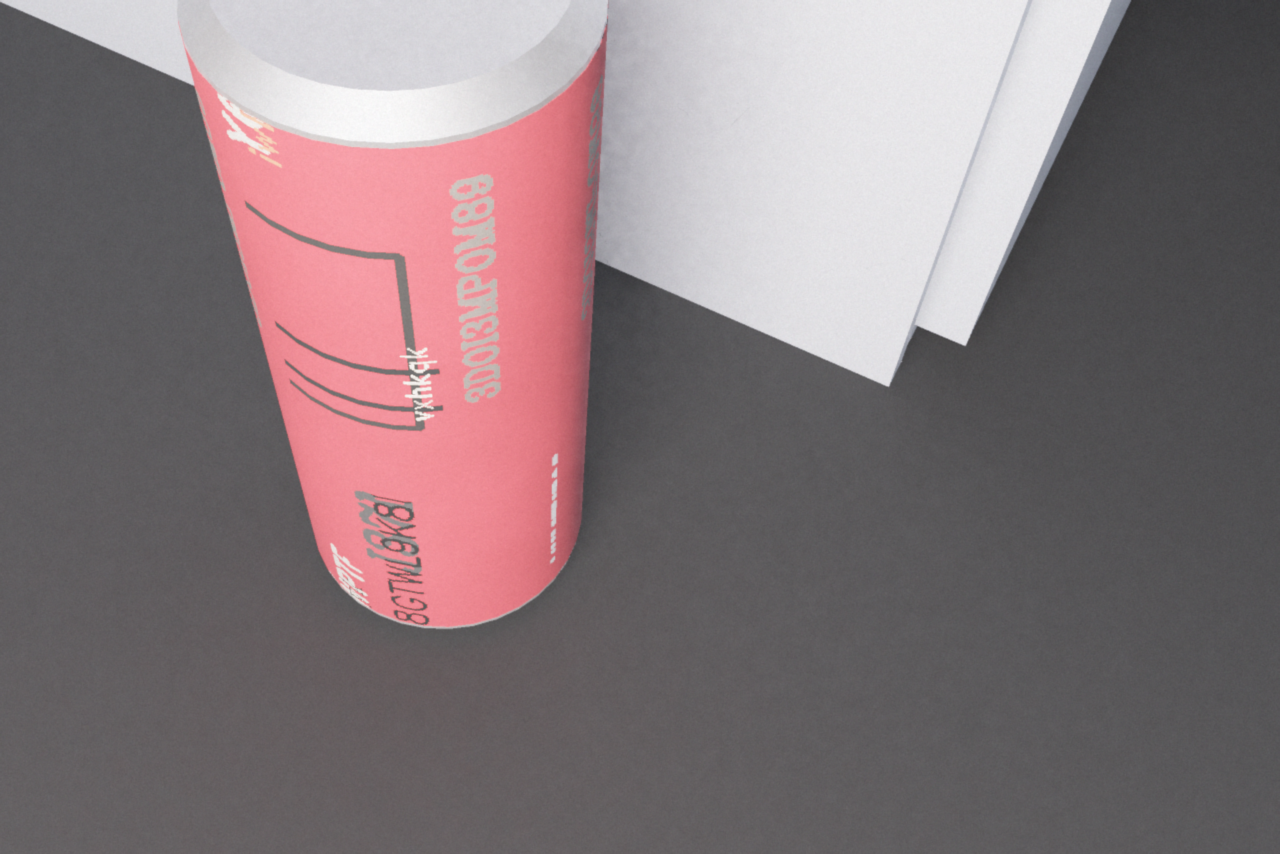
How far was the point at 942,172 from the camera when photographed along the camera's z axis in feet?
0.829

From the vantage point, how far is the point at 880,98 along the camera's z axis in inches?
9.71

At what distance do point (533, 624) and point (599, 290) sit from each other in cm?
8.5

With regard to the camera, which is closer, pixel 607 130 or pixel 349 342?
pixel 349 342

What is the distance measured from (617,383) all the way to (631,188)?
0.042 meters

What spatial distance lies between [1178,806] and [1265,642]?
0.042m

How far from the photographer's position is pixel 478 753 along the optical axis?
25.2 cm

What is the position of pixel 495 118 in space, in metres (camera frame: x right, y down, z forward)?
(-0.017, -0.036, 0.160)

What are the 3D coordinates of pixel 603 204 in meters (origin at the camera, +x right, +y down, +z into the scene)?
(-0.008, -0.049, 0.304)

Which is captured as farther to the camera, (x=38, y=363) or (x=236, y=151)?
(x=38, y=363)

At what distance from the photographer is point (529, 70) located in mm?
161

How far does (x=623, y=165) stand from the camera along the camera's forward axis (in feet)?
0.957

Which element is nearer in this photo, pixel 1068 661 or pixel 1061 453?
pixel 1068 661

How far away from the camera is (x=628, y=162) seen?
0.953 ft

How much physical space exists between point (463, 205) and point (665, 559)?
12.4cm

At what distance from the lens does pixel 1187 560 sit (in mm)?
285

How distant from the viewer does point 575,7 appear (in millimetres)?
167
